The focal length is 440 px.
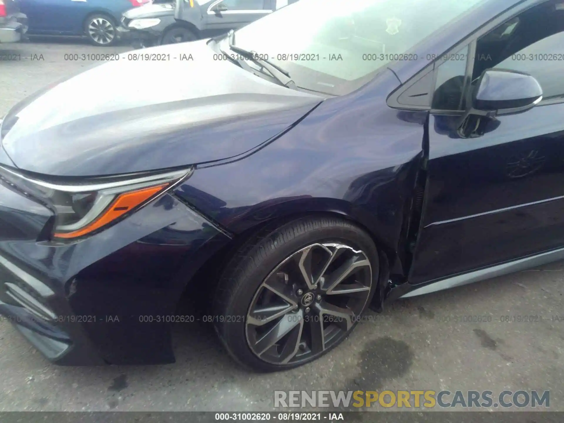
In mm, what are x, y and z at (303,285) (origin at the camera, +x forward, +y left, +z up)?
(1782, -89, -300)

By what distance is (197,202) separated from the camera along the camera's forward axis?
1.47 metres

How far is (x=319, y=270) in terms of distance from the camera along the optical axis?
178cm

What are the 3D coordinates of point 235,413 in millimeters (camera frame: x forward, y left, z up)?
(1802, 192, -832)

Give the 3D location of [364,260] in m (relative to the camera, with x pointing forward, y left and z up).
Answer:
(1.86, -0.35, -0.21)

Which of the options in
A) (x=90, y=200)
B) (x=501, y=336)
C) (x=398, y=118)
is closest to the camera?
(x=90, y=200)

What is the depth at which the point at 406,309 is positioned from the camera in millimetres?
2391

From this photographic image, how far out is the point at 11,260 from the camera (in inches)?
60.3

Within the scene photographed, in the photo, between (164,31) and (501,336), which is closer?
(501,336)

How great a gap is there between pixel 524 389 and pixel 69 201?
2.08 m

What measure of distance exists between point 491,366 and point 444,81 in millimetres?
1358

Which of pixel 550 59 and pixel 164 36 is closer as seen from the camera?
pixel 550 59

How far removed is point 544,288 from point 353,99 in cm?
184

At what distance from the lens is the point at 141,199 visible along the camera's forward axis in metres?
1.44

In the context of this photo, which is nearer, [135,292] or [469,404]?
[135,292]

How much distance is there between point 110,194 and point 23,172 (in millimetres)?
392

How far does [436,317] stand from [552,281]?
3.01 ft

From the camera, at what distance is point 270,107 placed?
171cm

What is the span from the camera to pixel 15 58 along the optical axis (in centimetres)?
707

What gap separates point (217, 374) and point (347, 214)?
924mm

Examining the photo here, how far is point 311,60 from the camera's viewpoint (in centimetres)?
210

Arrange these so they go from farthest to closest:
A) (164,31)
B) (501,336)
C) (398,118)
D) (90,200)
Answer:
(164,31) > (501,336) > (398,118) > (90,200)

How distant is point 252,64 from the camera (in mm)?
2186
